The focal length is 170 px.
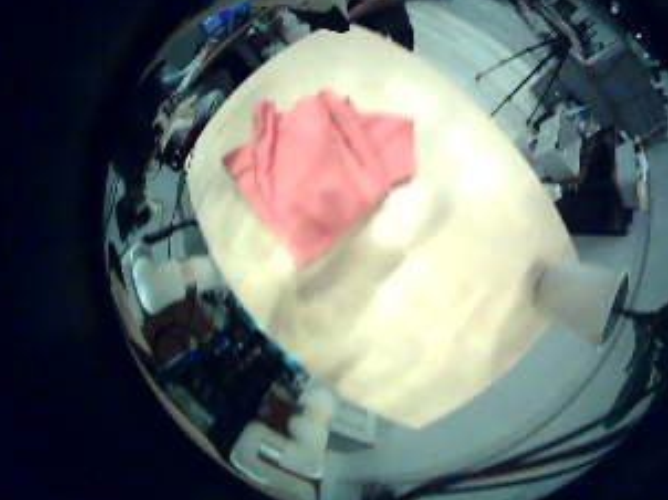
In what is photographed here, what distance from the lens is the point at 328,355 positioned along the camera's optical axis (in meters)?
0.381

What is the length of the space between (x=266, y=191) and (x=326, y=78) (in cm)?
31.7

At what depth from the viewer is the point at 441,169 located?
24.4 centimetres

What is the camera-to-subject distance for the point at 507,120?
20.87 inches

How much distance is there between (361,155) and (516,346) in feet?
1.973

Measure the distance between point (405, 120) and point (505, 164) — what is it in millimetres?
246

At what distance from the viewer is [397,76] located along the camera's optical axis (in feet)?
0.784

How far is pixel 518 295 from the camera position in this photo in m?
0.217

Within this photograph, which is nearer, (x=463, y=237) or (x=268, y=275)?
(x=463, y=237)

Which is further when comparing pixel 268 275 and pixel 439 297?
pixel 268 275

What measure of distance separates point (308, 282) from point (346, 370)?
23.7 cm

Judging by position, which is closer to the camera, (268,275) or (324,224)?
(324,224)

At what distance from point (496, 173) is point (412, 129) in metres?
0.207

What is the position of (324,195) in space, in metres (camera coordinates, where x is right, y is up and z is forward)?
(-0.020, 0.091, 0.286)

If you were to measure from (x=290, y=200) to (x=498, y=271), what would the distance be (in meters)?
0.440

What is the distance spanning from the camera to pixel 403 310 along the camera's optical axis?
30.8 centimetres

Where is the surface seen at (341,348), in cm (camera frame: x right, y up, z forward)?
(0.3, -22.3, 36.6)

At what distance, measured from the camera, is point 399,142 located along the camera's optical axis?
0.254 m

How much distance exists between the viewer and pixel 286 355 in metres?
0.482

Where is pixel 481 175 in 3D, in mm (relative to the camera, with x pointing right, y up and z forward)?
(281, 145, 216)

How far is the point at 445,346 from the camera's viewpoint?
0.956 ft
